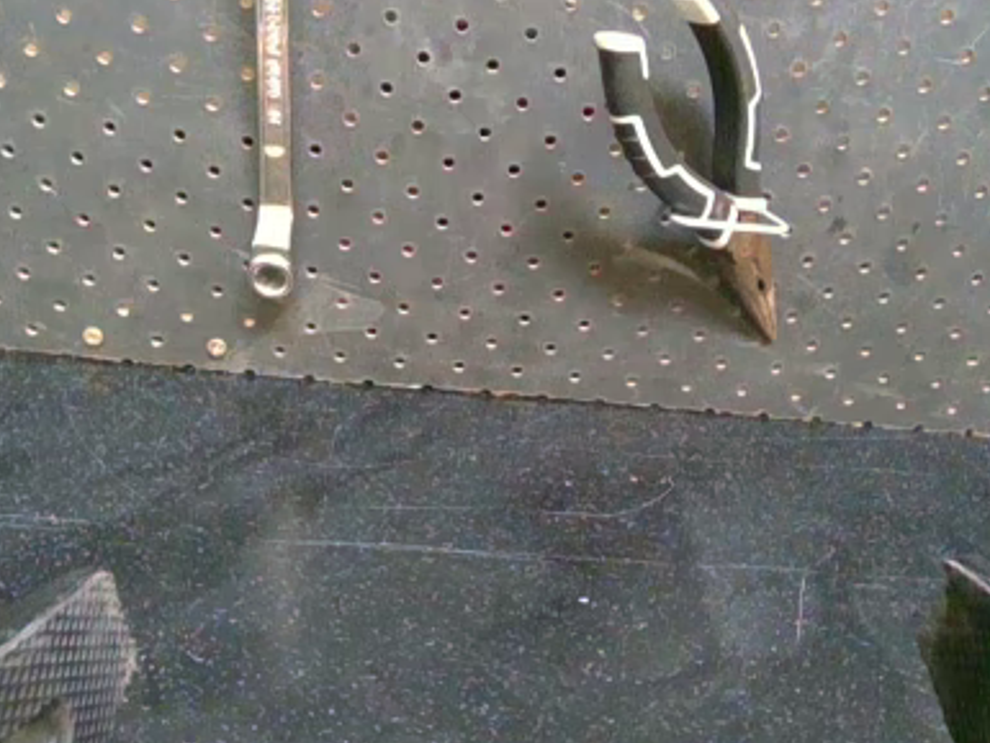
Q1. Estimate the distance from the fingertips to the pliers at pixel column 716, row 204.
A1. It measures 9.2 in.

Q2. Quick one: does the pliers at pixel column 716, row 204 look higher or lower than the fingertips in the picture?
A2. In the picture, the pliers at pixel column 716, row 204 appears higher than the fingertips.

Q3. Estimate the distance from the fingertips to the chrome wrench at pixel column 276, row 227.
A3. It measures 10.2 in.

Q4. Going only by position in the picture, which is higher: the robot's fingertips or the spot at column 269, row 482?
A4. The spot at column 269, row 482 is higher in the picture.

